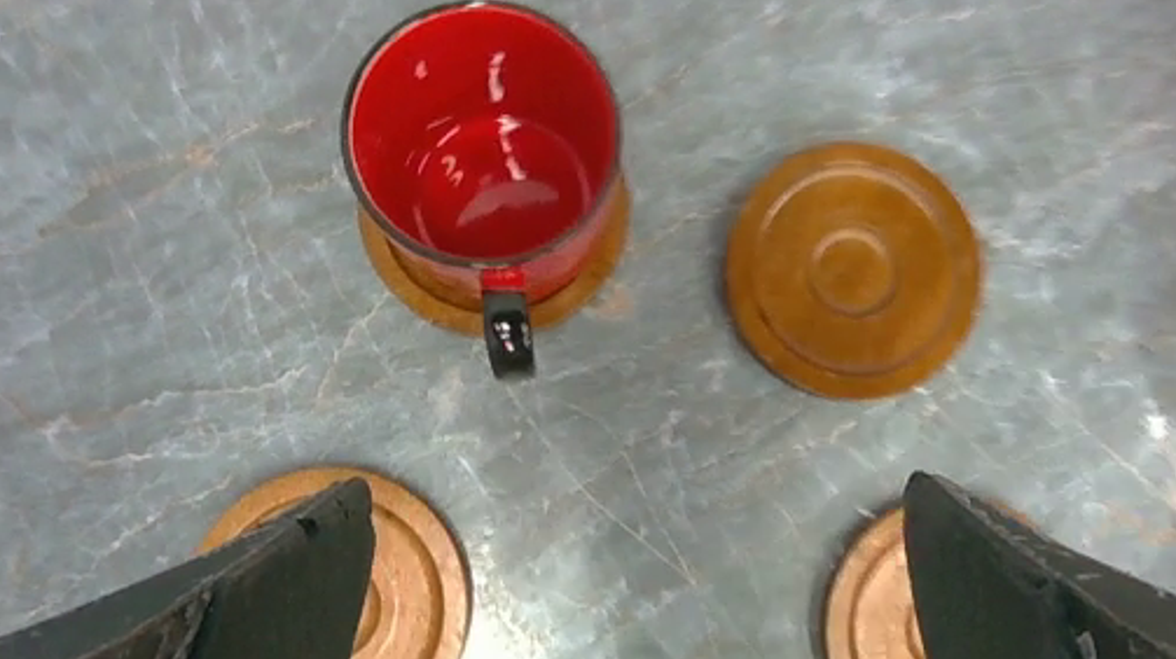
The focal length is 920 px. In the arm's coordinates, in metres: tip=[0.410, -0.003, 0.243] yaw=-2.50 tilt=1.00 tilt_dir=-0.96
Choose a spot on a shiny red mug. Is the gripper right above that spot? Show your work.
Shiny red mug: pixel (480, 111)
Where the gripper would land: (614, 504)
Offset right in the image: about -0.052 m
Offset up in the image: about 0.150 m
Image right, in the arm's axes = (cos(yaw), sin(yaw)) = (cos(-2.50), sin(-2.50)) = (-0.801, -0.598)
Image up, in the arm's axes = (-sin(yaw), cos(yaw)) = (0.598, -0.801)
Move = offset right * image right + offset up * image up = -0.052 * (-0.801, -0.598) + 0.150 * (0.598, -0.801) = (0.131, -0.089) m
Target = tip + move = (0.410, -0.003) + (0.131, -0.089) = (0.541, -0.092) m
Distance to move = sqrt(0.131^2 + (-0.089)^2) = 0.158 m
Lined up (within 0.02 m)? 0.158 >= 0.02, so no
